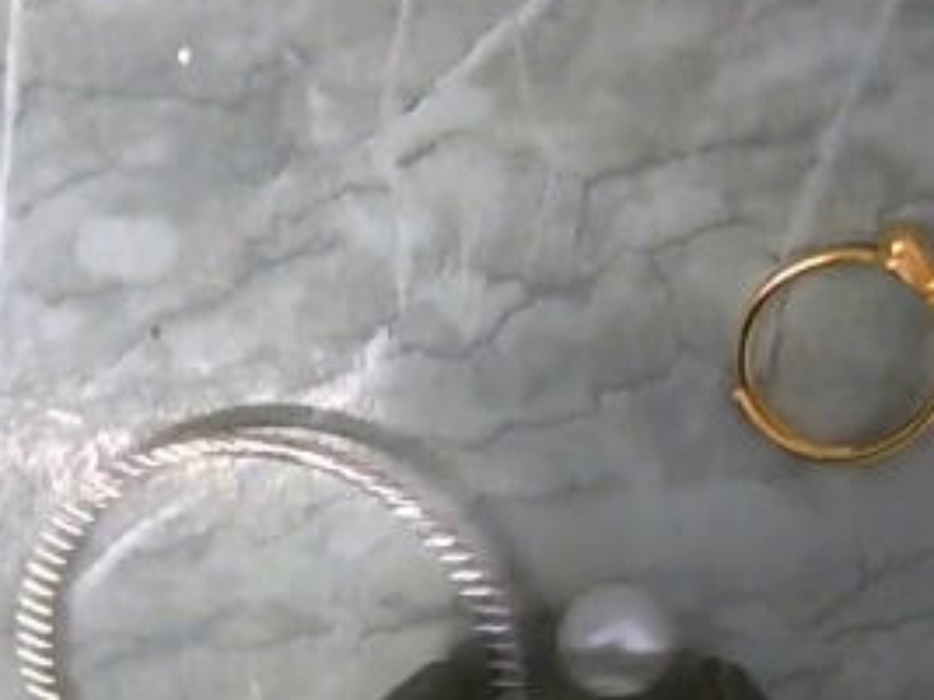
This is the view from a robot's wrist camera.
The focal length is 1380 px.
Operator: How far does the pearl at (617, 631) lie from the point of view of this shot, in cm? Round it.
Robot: 14cm
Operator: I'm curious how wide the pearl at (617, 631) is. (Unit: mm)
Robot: 13mm
